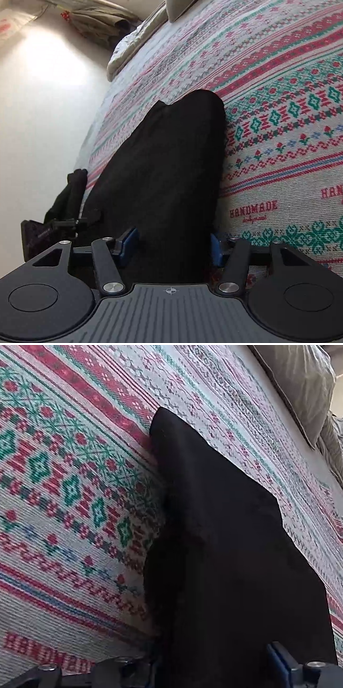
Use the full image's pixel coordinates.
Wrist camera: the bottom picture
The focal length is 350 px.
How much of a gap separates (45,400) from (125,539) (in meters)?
0.08

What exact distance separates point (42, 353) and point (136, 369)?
0.10 m

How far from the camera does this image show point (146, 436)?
0.731 ft

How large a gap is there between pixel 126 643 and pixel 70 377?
0.474 ft

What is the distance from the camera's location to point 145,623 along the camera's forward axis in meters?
0.15

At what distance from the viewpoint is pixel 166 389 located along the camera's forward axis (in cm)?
28.7

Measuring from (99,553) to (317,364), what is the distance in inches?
39.85

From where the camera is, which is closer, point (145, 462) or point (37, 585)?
point (37, 585)

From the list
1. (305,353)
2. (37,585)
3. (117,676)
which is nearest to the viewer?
(117,676)

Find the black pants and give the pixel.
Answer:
[229, 546]

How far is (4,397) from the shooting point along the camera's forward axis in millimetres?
137

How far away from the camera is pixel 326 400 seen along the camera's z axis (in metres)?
0.96

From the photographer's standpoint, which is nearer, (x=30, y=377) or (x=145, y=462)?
(x=30, y=377)

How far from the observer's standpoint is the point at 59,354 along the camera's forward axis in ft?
0.60

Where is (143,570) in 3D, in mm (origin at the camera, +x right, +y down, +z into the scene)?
(-13, 25, 164)

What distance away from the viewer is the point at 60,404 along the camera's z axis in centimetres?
16.8

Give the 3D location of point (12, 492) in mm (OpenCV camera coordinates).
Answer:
(-62, -11, 126)

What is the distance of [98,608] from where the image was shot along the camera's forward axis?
0.14 meters
